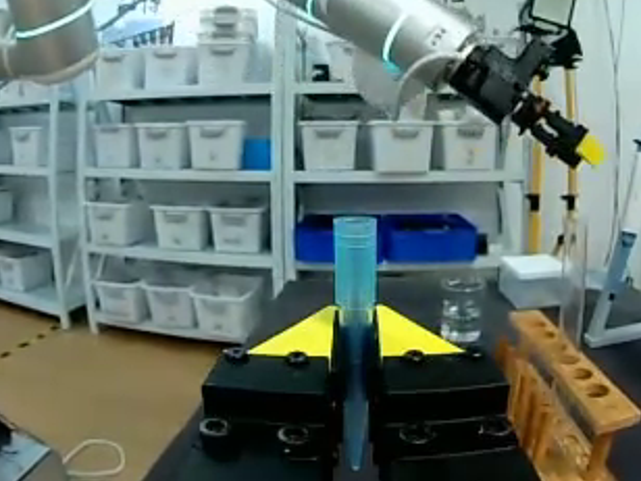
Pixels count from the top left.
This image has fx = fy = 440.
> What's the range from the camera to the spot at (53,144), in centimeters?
214.9
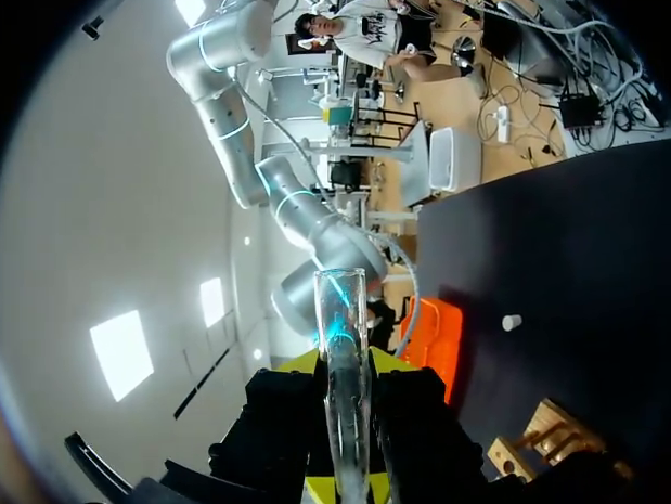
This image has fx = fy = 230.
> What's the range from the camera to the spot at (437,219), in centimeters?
52.6
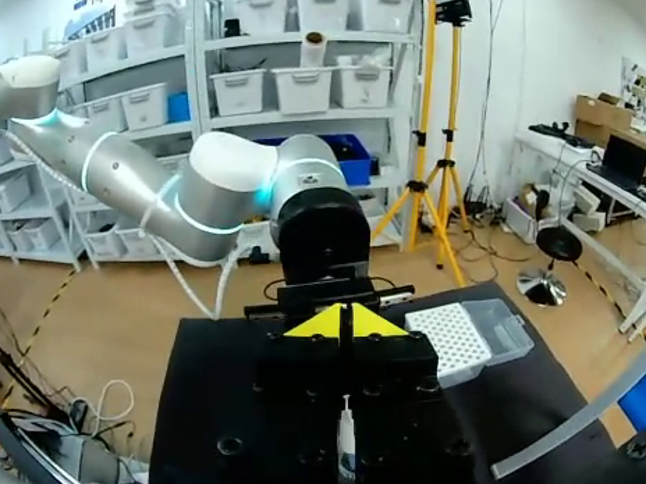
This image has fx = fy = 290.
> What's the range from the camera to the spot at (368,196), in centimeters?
209.5
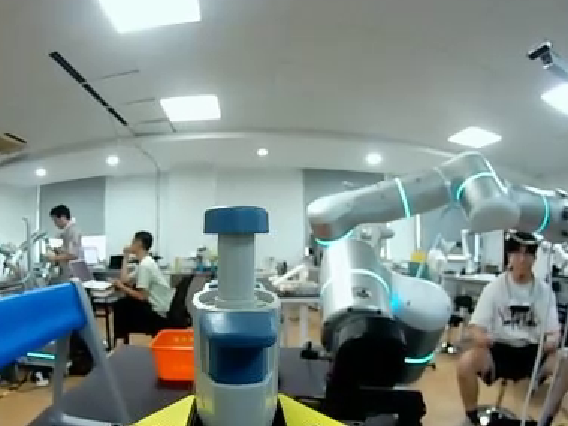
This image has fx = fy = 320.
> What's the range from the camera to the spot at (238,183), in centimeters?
569.2
